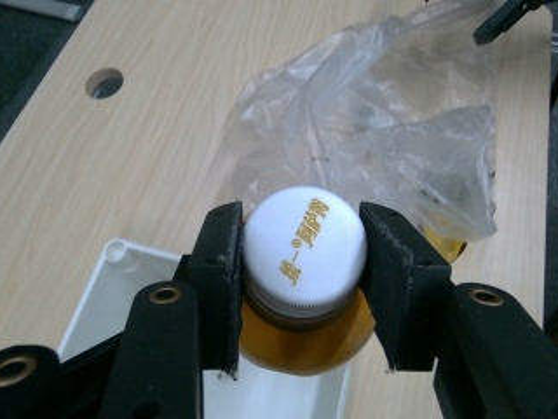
The scene depth at point (23,212) is 0.40 metres.
Point (49,56) is at a depth of 1.42 metres.
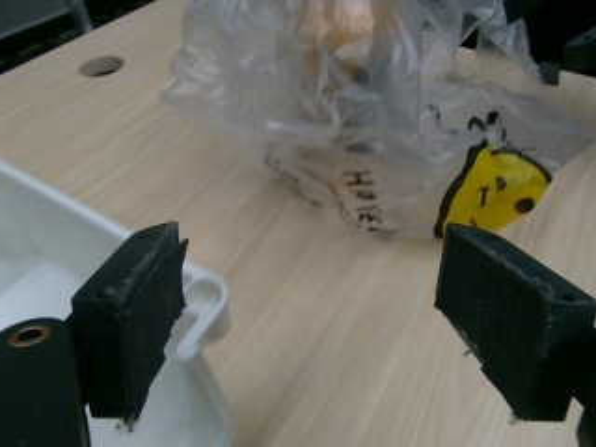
The scene depth at point (148,332) is 0.08 metres.
Point (12,25) is at a depth of 1.36 metres.
